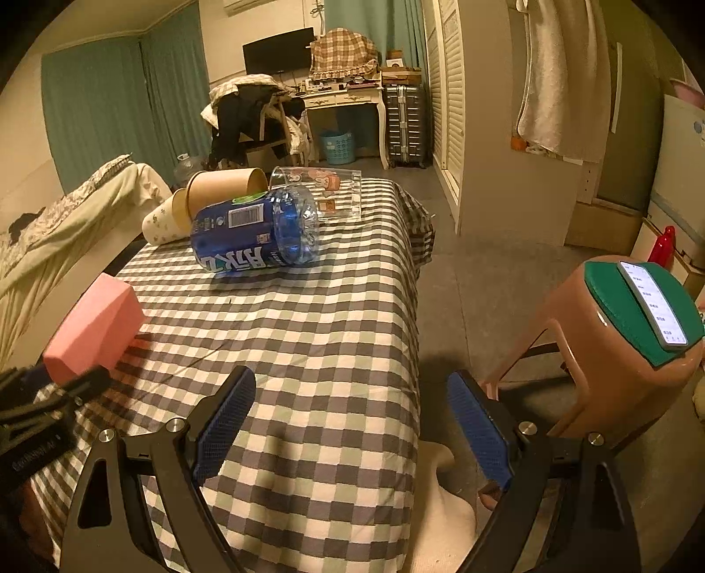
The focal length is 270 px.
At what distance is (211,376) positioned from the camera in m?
0.161

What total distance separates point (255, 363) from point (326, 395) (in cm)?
5.3

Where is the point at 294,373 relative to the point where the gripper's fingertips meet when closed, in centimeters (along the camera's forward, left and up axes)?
(2.7, 3.7, -1.0)

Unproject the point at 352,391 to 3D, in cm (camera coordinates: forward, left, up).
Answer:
(14.4, 0.0, -5.2)

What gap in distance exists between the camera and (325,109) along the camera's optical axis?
208.6cm

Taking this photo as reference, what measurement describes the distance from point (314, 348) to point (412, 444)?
85 mm

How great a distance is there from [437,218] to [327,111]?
1651 millimetres

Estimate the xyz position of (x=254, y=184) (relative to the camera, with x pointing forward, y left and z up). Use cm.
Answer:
(29.6, 12.0, 13.7)

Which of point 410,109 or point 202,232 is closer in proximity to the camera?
point 202,232

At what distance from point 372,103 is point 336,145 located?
508 millimetres

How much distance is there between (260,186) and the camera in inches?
12.30

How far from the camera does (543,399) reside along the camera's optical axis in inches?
23.08

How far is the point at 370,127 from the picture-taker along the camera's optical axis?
2.101m

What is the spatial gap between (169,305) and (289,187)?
0.162m

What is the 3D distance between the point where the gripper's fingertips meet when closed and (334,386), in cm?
2.5

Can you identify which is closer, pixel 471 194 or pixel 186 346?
pixel 186 346

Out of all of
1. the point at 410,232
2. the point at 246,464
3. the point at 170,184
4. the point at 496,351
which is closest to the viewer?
the point at 246,464

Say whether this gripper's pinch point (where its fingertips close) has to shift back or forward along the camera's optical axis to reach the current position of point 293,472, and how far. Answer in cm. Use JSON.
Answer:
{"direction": "back", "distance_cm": 1.9}

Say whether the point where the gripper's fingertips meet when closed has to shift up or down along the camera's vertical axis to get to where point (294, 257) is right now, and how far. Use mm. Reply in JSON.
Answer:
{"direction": "up", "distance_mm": 69}

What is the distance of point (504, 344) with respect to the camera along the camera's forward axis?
0.740 metres

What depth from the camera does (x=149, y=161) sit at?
233.9cm

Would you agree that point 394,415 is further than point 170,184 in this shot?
No

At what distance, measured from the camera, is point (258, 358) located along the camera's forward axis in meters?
0.167

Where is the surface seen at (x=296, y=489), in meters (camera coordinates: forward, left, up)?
(0.103, 0.027, -0.092)

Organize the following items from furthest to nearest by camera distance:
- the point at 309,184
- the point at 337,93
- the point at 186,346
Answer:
the point at 337,93
the point at 309,184
the point at 186,346

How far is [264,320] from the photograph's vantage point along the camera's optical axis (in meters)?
0.193

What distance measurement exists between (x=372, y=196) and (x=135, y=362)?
1.105 ft
